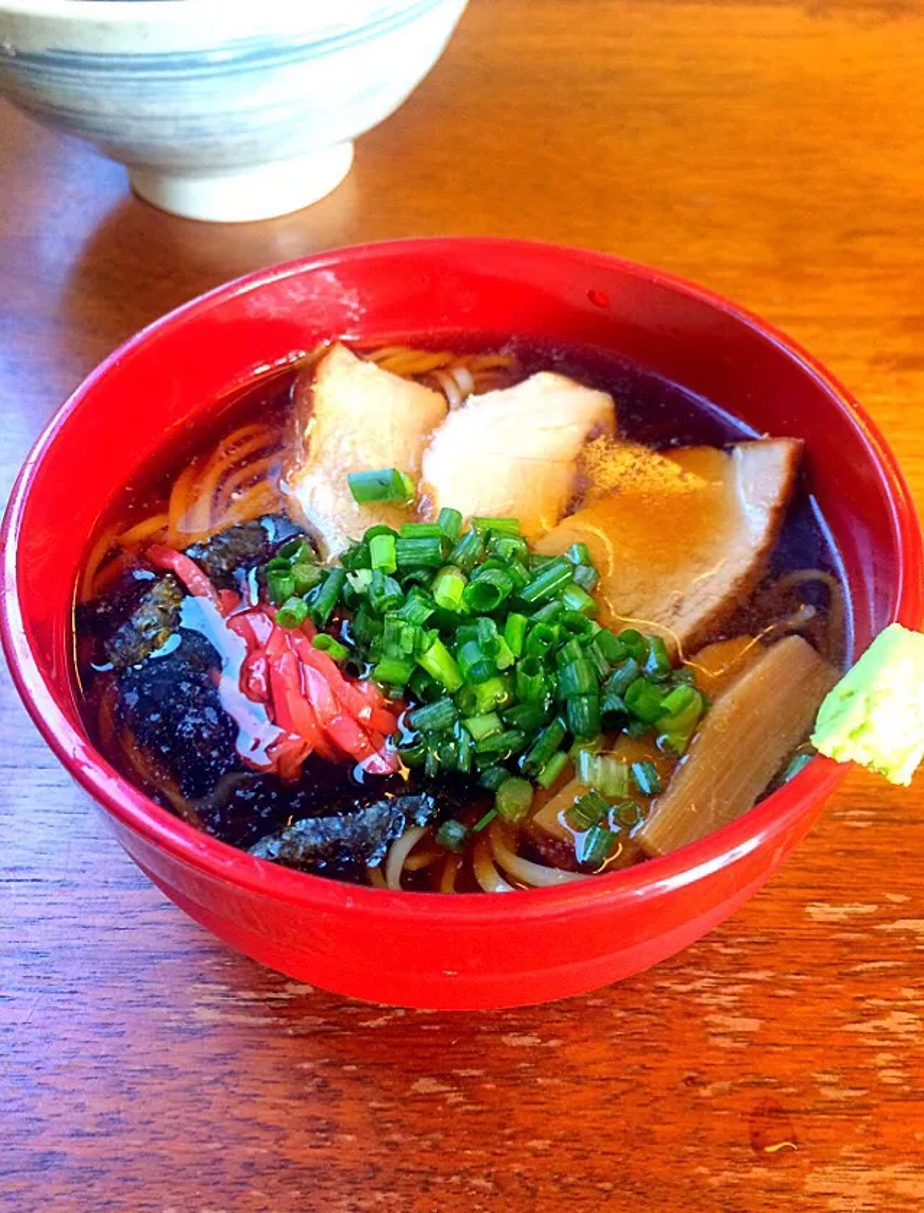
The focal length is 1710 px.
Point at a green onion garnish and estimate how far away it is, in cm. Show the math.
Location: (493, 659)
Opposite edges: (294, 538), (658, 781)
Span in the image = √((658 - 294)² + (781 - 538)²) = 438 px
True span ≈ 7.5 cm
Depth = focal length · true span / span in the image = 1710 · 7.5 / 438 = 29.3 cm
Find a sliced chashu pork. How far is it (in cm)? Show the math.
Location: (684, 534)
Opposite edges: (597, 597), (800, 450)
Span in the image = √((800 - 597)² + (597 - 450)²) = 251 px
True span ≈ 4.7 cm
Depth = focal length · true span / span in the image = 1710 · 4.7 / 251 = 32.0 cm
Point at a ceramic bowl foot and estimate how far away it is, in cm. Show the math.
Location: (245, 188)
Opposite edges: (135, 191), (349, 171)
Span in the image = √((349 - 135)² + (191 - 171)²) = 215 px
True span ≈ 5.1 cm
Depth = focal length · true span / span in the image = 1710 · 5.1 / 215 = 40.6 cm
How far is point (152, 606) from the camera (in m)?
0.308
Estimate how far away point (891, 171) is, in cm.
44.3
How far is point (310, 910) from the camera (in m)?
0.243
